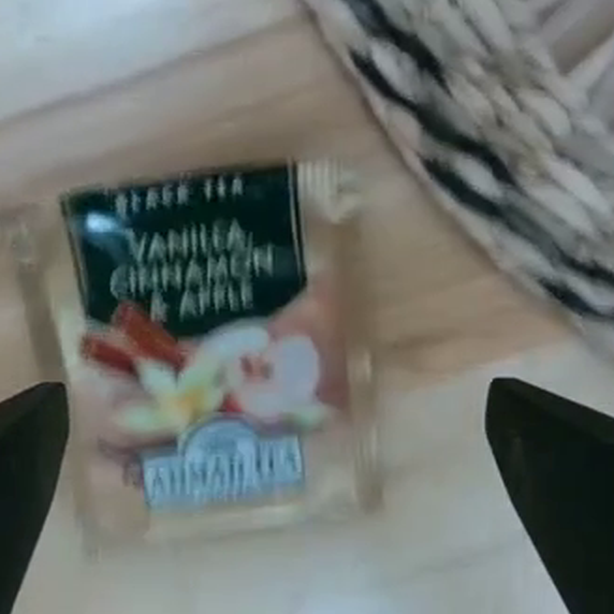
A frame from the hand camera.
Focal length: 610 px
- lateral delta fingertips to the pale sachet seen at (208, 345)
- left: 1.4 cm
- For this image, determine the depth of the pale sachet seen at (208, 345).
- 12.5 cm
